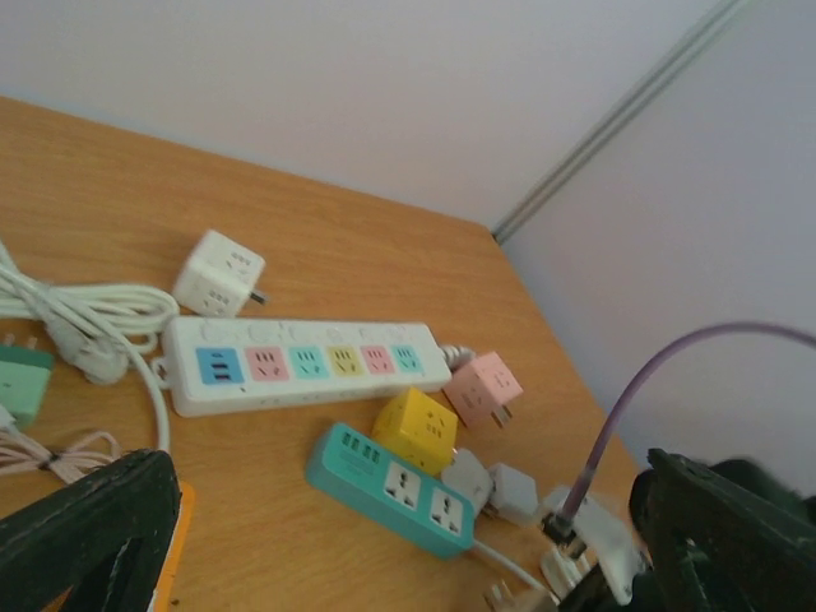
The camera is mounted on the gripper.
A tight bounding box around the green charger must grow to also include the teal power strip at (349, 466). Which side edge has to be pushed outward, the left or right one?
Right

If the gripper slid straight sideways into the teal power strip at (349, 466), which side of the teal power strip at (349, 466), as the camera sees it, would not take the hit, right or left?
Left

Turned a quarter turn clockwise, would the white power strip at (225, 364) sit above the green charger in the picture?
No

